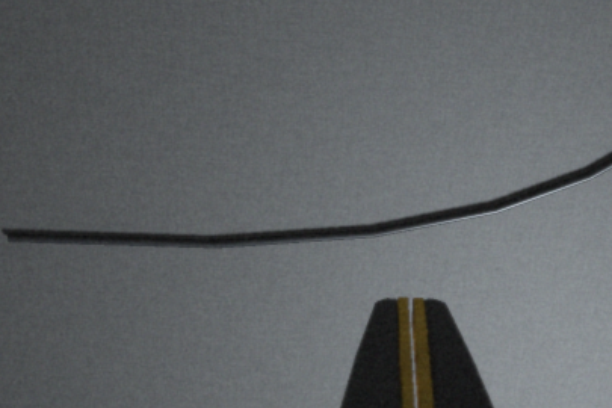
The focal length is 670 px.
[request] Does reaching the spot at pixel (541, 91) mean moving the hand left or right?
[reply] right
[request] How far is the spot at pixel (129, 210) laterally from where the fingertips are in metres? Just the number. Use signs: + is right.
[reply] -0.119
